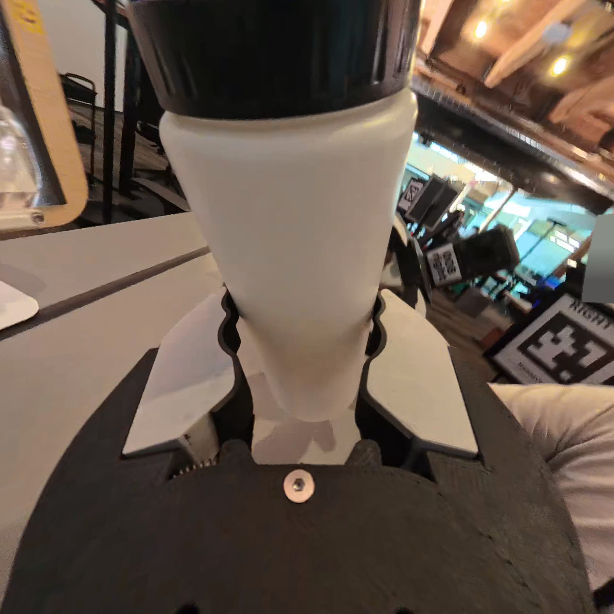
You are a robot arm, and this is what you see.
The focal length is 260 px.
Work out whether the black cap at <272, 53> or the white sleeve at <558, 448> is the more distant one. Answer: the white sleeve
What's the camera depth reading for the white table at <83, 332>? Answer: approx. 0.331 m
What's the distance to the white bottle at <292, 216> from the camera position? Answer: approx. 0.064 m
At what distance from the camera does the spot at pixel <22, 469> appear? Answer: approx. 0.213 m
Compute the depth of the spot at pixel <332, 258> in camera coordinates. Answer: approx. 0.075 m
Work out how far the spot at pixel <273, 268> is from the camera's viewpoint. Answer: approx. 0.078 m
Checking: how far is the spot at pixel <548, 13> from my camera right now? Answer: approx. 3.082 m
